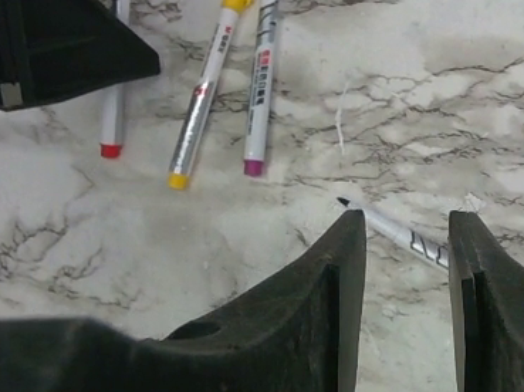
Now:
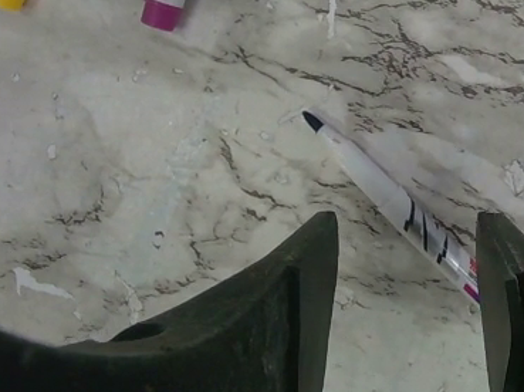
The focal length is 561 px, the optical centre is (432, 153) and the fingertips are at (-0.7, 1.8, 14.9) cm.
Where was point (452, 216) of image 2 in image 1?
[441, 237]
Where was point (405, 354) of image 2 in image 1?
[441, 343]
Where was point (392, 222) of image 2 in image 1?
[406, 250]
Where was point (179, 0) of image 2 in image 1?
[261, 156]
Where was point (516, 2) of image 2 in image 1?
[438, 104]
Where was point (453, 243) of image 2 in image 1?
[445, 254]
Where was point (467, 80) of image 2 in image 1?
[425, 154]
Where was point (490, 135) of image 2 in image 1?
[448, 181]
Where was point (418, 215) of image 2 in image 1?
[418, 241]
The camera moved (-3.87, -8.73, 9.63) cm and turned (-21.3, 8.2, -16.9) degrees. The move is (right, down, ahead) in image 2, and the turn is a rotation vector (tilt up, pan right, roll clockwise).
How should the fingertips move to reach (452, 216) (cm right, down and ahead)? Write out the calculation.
In image 1: (441, 237)
Lens distortion: small
With the camera's turn undone = (441, 237) rotated by (21.3, -8.2, 16.9) degrees = (366, 15)
Disparity in y = 15 - 216 = -201 px
Pixels from centre = 15 - 153 = -138 px
Depth = (focal length * move down - pixels from centre * move ahead) / disparity = (561 * (-8.73) - (-138) * 9.63) / (-201) = (-4897.53 - (-1328.94)) / (-201) = -3568.59 / (-201) = 17.8 cm
Right of the camera = (x - centre x) * depth / focal length = (452 - 432) * 17.8 / 561 = 0.6 cm
Down from the camera = (y - centre y) * depth / focal length = (216 - 153) * 17.8 / 561 = 2.0 cm
Offset = (right, down, depth) - fingertips = (0.6, 2.0, 17.8) - (-0.7, 1.8, 14.9) = (1.3, 0.2, 2.9) cm
Is that point where the fingertips would close? no
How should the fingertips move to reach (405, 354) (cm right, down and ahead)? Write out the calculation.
In image 1: (441, 343)
Lens distortion: small
With the camera's turn undone = (441, 343) rotated by (21.3, -8.2, 16.9) degrees = (339, 114)
Disparity in y = 114 - 354 = -240 px
Pixels from centre = 114 - 153 = -39 px
Depth = (focal length * move down - pixels from centre * move ahead) / disparity = (561 * (-8.73) - (-39) * 9.63) / (-240) = (-4897.53 - (-375.57)) / (-240) = -4521.96 / (-240) = 18.8 cm
Right of the camera = (x - centre x) * depth / focal length = (405 - 432) * 18.8 / 561 = -0.9 cm
Down from the camera = (y - centre y) * depth / focal length = (354 - 153) * 18.8 / 561 = 6.7 cm
Offset = (right, down, depth) - fingertips = (-0.9, 6.7, 18.8) - (-0.7, 1.8, 14.9) = (-0.2, 4.9, 3.9) cm
Is that point where the fingertips would close? no
